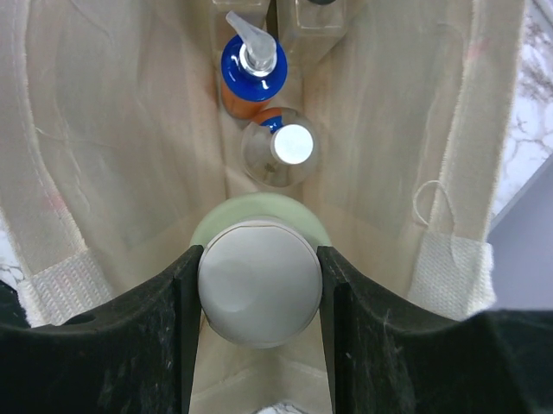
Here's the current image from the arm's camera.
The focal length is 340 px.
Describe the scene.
A black two-fingered gripper reaches into a beige fabric bag or bin holding several bottles. Near the top are a blue-collared pump bottle and a clear bottle with a white cap, with a pale green container closer to the gripper. A white marbled surface shows outside the bag.
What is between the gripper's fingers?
A pale green container with a round whitish lid
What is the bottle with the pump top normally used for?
Dispensing liquid, such as soap or lotion
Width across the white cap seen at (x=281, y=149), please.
Approximately 1.3 inches.
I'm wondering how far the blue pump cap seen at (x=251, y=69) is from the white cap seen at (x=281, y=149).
Roughly 2.5 inches.
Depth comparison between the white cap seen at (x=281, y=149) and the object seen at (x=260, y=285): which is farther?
Farther: the white cap
